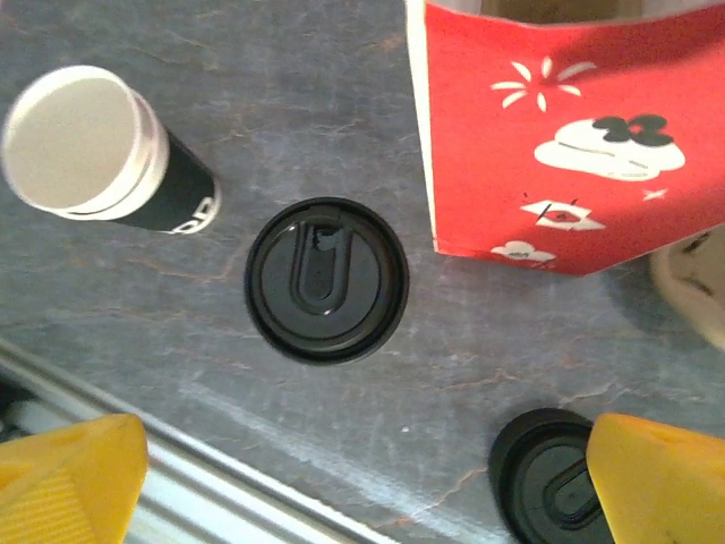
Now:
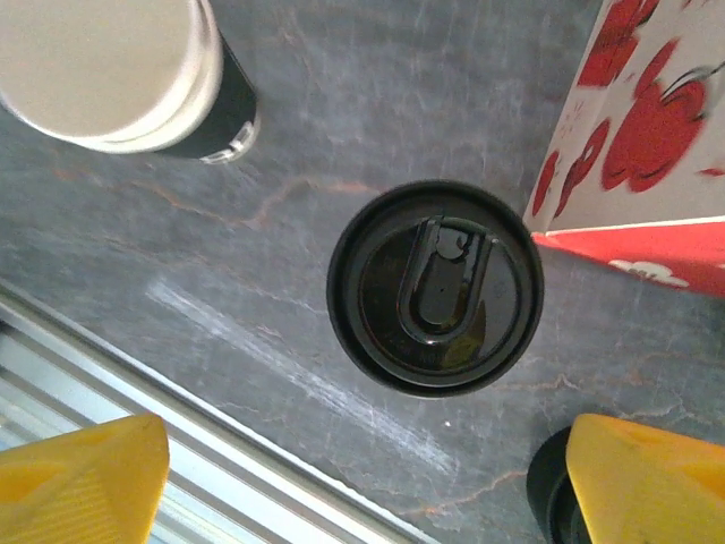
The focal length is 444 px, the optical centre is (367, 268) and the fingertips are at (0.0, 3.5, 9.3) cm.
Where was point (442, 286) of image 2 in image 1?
[318, 269]
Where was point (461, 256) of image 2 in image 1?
[334, 247]
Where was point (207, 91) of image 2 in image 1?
[157, 167]
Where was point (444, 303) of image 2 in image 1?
[322, 281]
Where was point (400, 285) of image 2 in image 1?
[290, 274]
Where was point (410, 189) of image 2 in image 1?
[295, 207]
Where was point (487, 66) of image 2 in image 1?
[389, 127]
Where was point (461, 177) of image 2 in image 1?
[383, 213]
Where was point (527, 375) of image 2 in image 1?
[469, 374]
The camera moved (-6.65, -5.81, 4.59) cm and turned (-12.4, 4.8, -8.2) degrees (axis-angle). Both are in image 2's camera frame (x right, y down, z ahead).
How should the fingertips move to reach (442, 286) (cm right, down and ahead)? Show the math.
In image 1: (318, 269)
Lens distortion: small
With the camera's turn undone = (318, 269) rotated by (12.4, -4.8, 8.2) degrees = (286, 161)
Shift in x = 286 - 442 = -156 px
Pixels from centre = 286 - 367 = -81 px
Depth = (focal length * move right - pixels from centre * move ahead) / shift = (444 * (-6.65) - (-81) * 4.59) / (-156) = (-2952.6 - (-371.79)) / (-156) = -2580.81 / (-156) = 16.5 cm
Right of the camera = (x - centre x) * depth / focal length = (442 - 367) * 16.5 / 444 = 2.8 cm
Down from the camera = (y - centre y) * depth / focal length = (286 - 268) * 16.5 / 444 = 0.7 cm
Offset = (right, down, depth) - fingertips = (2.8, 0.7, 16.5) - (0.0, 3.5, 9.3) = (2.8, -2.8, 7.2) cm
Between the fingers? no
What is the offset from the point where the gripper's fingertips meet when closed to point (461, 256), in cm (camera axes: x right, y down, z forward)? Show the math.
In image 1: (334, 247)
Lens distortion: small
With the camera's turn undone = (334, 247) rotated by (12.4, -4.8, 8.2) degrees = (305, 140)
Shift in x = 305 - 461 = -156 px
Pixels from centre = 305 - 367 = -62 px
Depth = (focal length * move right - pixels from centre * move ahead) / shift = (444 * (-6.65) - (-62) * 4.59) / (-156) = (-2952.6 - (-284.58)) / (-156) = -2668.02 / (-156) = 17.1 cm
Right of the camera = (x - centre x) * depth / focal length = (461 - 367) * 17.1 / 444 = 3.6 cm
Down from the camera = (y - centre y) * depth / focal length = (256 - 268) * 17.1 / 444 = -0.5 cm
Offset = (right, down, depth) - fingertips = (3.6, -0.5, 17.1) - (0.0, 3.5, 9.3) = (3.6, -4.0, 7.8) cm
Between the fingers? no
